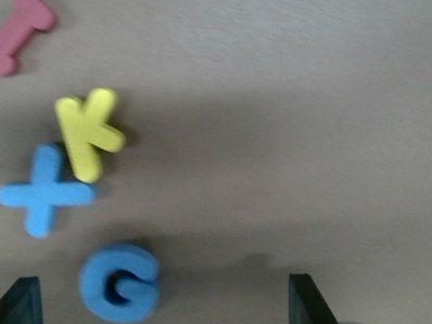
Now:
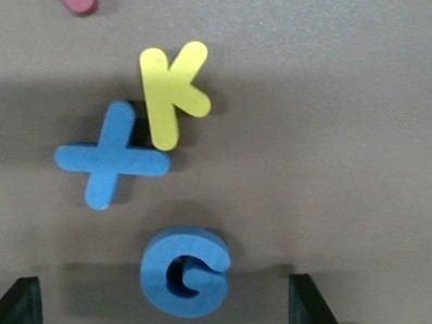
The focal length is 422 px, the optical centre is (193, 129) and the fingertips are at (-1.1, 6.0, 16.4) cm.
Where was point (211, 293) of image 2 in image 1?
[143, 300]
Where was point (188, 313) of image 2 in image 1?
[126, 319]
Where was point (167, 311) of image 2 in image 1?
[107, 318]
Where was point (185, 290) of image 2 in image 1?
[120, 299]
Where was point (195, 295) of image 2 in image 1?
[130, 303]
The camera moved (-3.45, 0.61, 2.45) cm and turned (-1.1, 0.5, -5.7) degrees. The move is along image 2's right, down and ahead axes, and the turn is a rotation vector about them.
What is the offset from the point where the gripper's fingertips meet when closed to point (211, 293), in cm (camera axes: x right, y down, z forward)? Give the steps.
In image 1: (143, 300)
Lens distortion: small
Corrected for the turn = (143, 300) rotated by (1.1, -0.5, 5.7) degrees = (123, 285)
Shift in x = 123 - 211 = -88 px
Pixels from centre = 123 - 193 = -70 px
Depth = (focal length * move right - pixels from centre * move ahead) / shift = (422 * (-3.45) - (-70) * 2.45) / (-88) = (-1455.9 - (-171.5)) / (-88) = -1284.4 / (-88) = 14.6 cm
Right of the camera = (x - centre x) * depth / focal length = (211 - 193) * 14.6 / 422 = 0.6 cm
Down from the camera = (y - centre y) * depth / focal length = (293 - 129) * 14.6 / 422 = 5.7 cm
Offset = (right, down, depth) - fingertips = (0.6, 5.7, 14.6) - (-1.1, 6.0, 16.4) = (1.7, -0.3, -1.8) cm
Between the fingers? yes
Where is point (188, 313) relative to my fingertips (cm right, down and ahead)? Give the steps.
In image 1: (126, 319)
Lens distortion: small
Corrected for the turn = (126, 319) rotated by (1.1, -0.5, 5.7) degrees = (105, 302)
Shift in x = 105 - 188 = -83 px
Pixels from centre = 105 - 193 = -88 px
Depth = (focal length * move right - pixels from centre * move ahead) / shift = (422 * (-3.45) - (-88) * 2.45) / (-83) = (-1455.9 - (-215.6)) / (-83) = -1240.3 / (-83) = 14.9 cm
Right of the camera = (x - centre x) * depth / focal length = (188 - 193) * 14.9 / 422 = -0.2 cm
Down from the camera = (y - centre y) * depth / focal length = (313 - 129) * 14.9 / 422 = 6.5 cm
Offset = (right, down, depth) - fingertips = (-0.2, 6.5, 14.9) - (-1.1, 6.0, 16.4) = (0.9, 0.5, -1.5) cm
Between the fingers? yes
